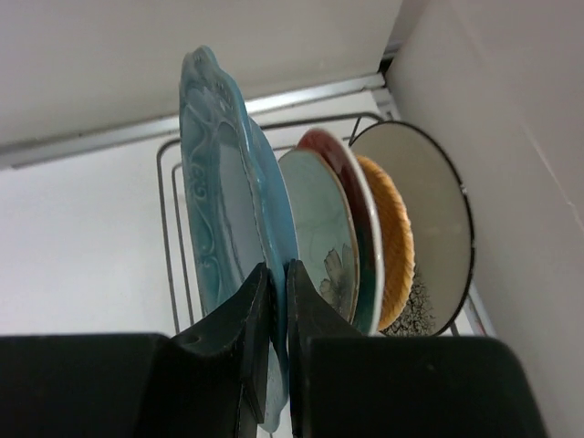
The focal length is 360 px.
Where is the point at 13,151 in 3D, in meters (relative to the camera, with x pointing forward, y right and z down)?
(0.469, -0.370, -0.092)

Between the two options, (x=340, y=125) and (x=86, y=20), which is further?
(x=340, y=125)

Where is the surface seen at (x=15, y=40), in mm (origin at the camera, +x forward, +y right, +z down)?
(358, -280, -182)

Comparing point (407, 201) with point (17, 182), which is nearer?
point (407, 201)

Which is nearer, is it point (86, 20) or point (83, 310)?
point (86, 20)

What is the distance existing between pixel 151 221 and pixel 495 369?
46.8 centimetres

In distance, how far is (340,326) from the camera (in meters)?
0.081

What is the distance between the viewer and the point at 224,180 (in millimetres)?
190

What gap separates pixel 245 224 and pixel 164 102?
39.6 cm

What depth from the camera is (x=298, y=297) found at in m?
0.100

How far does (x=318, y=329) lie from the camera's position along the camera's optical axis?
78 millimetres

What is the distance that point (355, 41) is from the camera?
0.509 meters

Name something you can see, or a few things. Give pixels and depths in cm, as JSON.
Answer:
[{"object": "orange plate", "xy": [391, 239], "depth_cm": 30.2}, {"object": "pale green plate", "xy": [321, 228], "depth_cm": 31.7}, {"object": "red plate", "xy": [353, 182], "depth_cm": 26.1}, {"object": "white plate", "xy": [429, 219], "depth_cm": 29.2}, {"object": "teal plate", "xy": [228, 209], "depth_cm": 19.2}]

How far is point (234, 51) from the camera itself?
45.8cm

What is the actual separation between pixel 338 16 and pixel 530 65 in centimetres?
23.5

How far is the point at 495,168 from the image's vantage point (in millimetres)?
429

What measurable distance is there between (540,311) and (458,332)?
0.312 feet

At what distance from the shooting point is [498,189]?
1.423 feet
